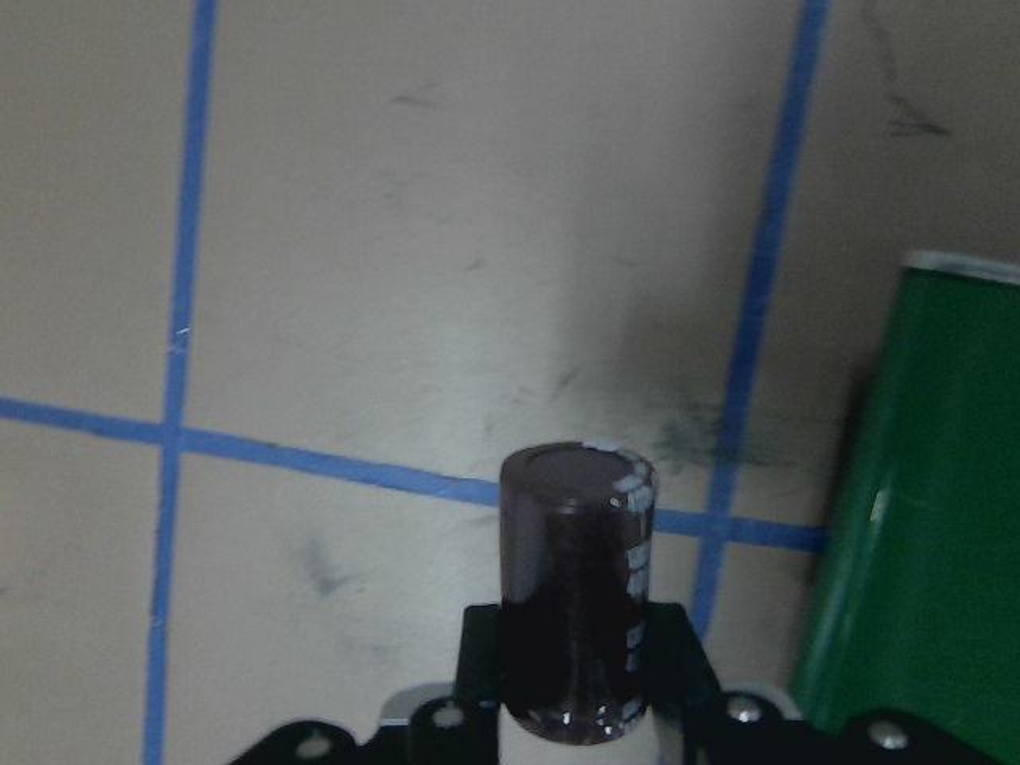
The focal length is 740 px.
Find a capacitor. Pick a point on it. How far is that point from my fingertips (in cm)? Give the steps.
Where the fingertips would meet: at (571, 649), depth ≈ 16.0 cm
Capacitor: at (576, 501), depth ≈ 12.5 cm
Ahead = object depth − fingertip depth = 12.5 − 16.0 = -3.5 cm
Right of the fingertips ≈ -0.2 cm
Down from the fingertips ≈ -3.8 cm
Total distance = √(ahead² + right² + down²) = √((-3.5)² + (-0.2)² + (-3.8)²) = 5.2 cm
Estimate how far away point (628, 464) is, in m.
0.137
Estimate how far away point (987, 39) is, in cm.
26.3
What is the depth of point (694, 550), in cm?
30.6
